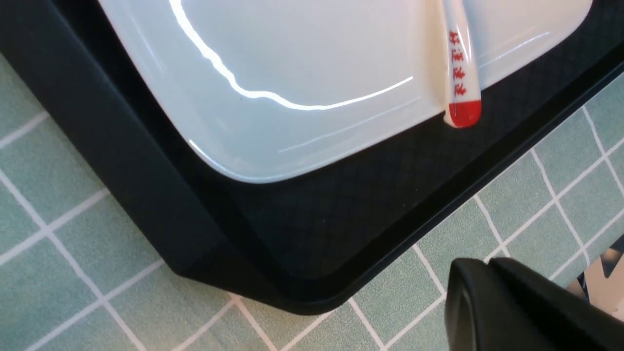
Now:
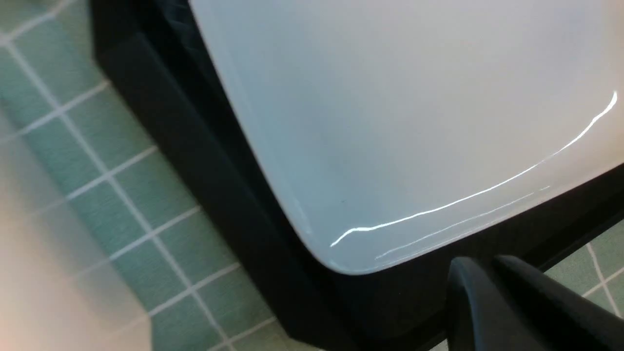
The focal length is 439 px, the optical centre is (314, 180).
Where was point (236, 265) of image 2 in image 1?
[103, 193]
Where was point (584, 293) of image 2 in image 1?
[536, 212]
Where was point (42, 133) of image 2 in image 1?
out of view
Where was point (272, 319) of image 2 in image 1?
[159, 262]
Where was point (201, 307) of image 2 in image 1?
[59, 254]
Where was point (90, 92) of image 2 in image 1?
out of view
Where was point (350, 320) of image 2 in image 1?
[262, 254]
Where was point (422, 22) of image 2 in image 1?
out of view
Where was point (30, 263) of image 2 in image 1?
out of view
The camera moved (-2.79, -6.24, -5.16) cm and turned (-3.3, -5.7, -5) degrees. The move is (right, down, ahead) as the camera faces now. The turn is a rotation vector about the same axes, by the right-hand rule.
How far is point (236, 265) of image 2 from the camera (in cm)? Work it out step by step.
Match in image 1: (103, 193)
Lens distortion: small
With the camera's turn undone = (103, 193) rotated by (3.3, 5.7, 5) degrees = (155, 152)
Parallax in y = 152 - 265 = -113 px
Pixels from centre = 152 - 180 = -28 px
Depth = (focal length * move down - pixels from centre * move ahead) / parallax = (439 * (-6.24) - (-28) * (-5.16)) / (-113) = (-2739.36 - 144.48) / (-113) = -2883.84 / (-113) = 25.5 cm
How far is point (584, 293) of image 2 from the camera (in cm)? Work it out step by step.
Match in image 1: (536, 212)
Lens distortion: small
With the camera's turn undone = (536, 212) rotated by (3.3, 5.7, 5) degrees = (590, 210)
Parallax in y = 210 - 293 = -83 px
Pixels from centre = 210 - 180 = 30 px
Depth = (focal length * move down - pixels from centre * move ahead) / parallax = (439 * (-6.24) - 30 * (-5.16)) / (-83) = (-2739.36 - (-154.8)) / (-83) = -2584.56 / (-83) = 31.1 cm
